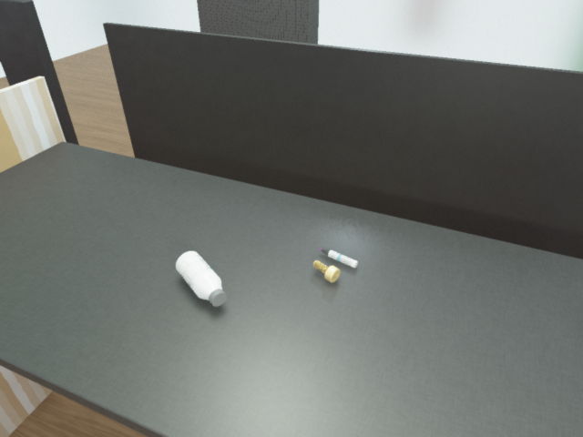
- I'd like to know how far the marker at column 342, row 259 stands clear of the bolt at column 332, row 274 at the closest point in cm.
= 3.6
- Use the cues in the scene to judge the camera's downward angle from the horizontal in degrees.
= 36
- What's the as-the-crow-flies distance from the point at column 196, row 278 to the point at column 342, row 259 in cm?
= 29.9
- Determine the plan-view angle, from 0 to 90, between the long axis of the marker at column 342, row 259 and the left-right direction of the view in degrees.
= 35
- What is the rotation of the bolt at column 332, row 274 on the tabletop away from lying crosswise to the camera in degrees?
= 45
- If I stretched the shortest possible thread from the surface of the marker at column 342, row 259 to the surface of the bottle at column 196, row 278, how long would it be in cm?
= 22.8
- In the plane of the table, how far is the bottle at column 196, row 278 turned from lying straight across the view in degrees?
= 53
